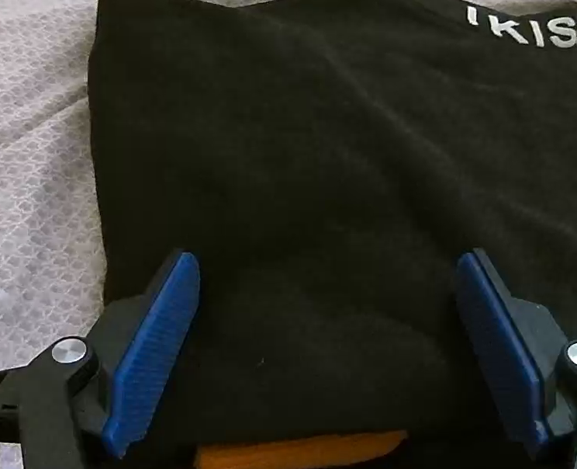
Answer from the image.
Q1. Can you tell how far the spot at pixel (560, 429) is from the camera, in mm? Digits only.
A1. 62

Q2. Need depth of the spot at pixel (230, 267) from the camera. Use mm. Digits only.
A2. 120

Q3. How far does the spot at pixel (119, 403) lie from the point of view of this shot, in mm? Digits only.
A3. 72

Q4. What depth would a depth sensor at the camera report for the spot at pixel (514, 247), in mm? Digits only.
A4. 131

